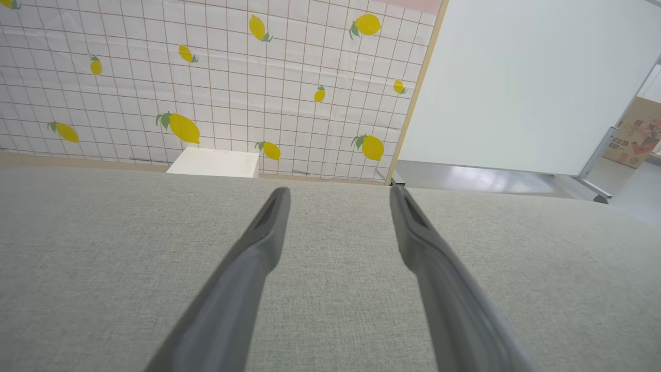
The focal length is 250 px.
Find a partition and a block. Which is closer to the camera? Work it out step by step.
Partition: pixel (516, 77), depth ~ 96.3 cm
Block: pixel (214, 163), depth ~ 72.7 cm
Compare the depths: 72.7 < 96.3
Closer to the camera: block
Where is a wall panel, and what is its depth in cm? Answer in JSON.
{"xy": [206, 77], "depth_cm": 67.5}
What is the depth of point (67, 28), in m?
0.57
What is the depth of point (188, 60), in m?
0.65
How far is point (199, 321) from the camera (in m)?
0.05
